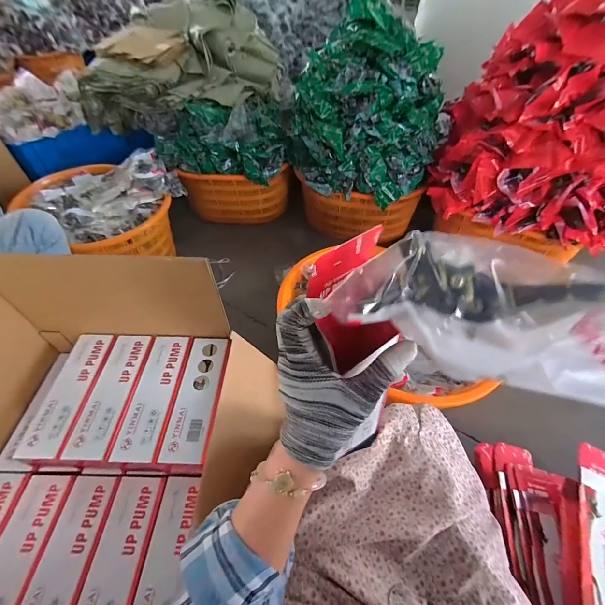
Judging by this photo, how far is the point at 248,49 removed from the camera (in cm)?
141.4

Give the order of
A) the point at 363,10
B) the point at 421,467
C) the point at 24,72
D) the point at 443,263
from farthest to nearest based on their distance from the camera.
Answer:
the point at 24,72 → the point at 363,10 → the point at 421,467 → the point at 443,263

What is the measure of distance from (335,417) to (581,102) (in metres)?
1.077

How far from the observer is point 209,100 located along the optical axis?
1.225 metres

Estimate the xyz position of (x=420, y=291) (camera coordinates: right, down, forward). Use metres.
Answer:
(0.078, -0.007, 0.207)

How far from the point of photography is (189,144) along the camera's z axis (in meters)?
1.241

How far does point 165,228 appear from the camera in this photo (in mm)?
1188

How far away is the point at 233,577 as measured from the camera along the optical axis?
0.833 ft

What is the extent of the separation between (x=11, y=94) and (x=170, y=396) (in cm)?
172.8

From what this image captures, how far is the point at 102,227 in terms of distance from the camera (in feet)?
3.564

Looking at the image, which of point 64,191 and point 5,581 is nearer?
point 5,581

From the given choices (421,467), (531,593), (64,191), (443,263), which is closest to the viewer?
(443,263)

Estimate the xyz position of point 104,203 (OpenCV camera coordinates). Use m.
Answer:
(-0.744, -0.373, 1.174)

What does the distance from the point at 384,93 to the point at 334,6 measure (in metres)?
1.463

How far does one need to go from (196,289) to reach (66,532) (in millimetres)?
451

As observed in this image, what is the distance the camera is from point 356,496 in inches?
17.09

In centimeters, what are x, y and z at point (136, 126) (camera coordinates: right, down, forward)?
(-87.6, -93.0, 165.2)

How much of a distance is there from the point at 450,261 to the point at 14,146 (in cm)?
192.8

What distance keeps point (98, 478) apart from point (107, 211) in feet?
3.125

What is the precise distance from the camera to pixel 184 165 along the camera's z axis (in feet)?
4.121

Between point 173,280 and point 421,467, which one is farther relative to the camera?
point 173,280

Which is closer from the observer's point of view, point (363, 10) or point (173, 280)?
point (173, 280)

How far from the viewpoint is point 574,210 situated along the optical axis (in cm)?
91.6
